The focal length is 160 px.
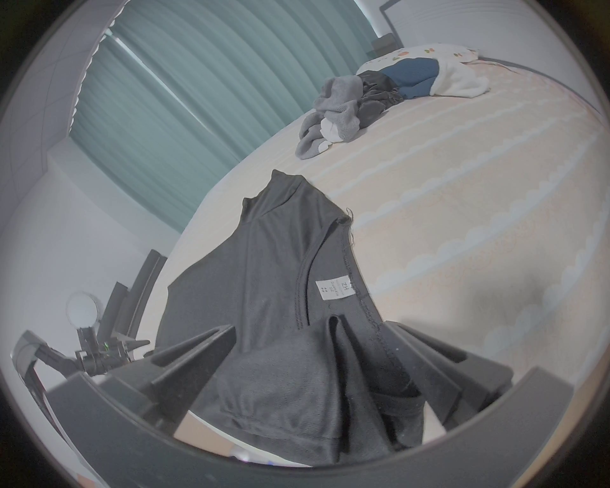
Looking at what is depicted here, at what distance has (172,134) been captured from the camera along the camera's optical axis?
46.82 inches

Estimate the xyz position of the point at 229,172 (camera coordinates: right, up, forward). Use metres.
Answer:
(-0.625, 0.592, 1.231)

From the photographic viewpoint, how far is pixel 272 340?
151mm

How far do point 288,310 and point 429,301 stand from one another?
0.423 feet

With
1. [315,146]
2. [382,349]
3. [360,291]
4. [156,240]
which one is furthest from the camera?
[156,240]

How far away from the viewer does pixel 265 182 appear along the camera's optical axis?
17.70 inches

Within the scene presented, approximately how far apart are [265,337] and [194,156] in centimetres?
198.5

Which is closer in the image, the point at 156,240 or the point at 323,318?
the point at 323,318

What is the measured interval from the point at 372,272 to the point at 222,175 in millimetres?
1934

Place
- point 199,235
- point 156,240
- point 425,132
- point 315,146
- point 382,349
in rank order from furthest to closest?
point 156,240 → point 199,235 → point 315,146 → point 425,132 → point 382,349

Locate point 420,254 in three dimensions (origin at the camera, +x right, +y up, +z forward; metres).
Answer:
(0.098, -0.008, 0.121)

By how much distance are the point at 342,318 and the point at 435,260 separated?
89 millimetres

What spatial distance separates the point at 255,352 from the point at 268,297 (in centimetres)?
6.5

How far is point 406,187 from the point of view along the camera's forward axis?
0.547ft

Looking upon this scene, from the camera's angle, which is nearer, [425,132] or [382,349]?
[382,349]

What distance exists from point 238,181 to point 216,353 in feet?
2.675

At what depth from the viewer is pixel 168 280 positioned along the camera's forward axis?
1.919 feet

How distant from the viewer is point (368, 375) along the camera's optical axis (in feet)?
0.295

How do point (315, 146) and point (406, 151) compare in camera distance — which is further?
point (315, 146)

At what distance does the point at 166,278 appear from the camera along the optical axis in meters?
0.646

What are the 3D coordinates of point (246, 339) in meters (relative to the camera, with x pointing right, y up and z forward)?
(-0.069, -0.112, 0.170)

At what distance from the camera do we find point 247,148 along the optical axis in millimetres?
1428

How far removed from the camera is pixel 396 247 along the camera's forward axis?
0.456 ft
